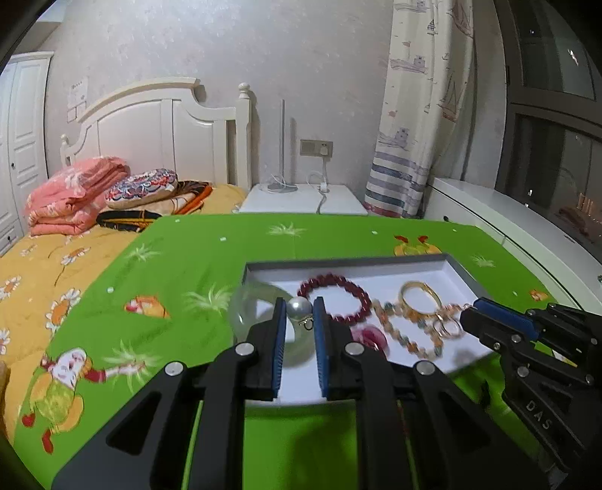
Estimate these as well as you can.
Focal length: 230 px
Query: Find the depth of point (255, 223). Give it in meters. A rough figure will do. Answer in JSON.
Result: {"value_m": 0.44}
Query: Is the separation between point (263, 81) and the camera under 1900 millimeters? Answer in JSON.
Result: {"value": true}
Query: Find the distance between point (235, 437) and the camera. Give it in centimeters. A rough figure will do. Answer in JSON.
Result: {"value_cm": 4}
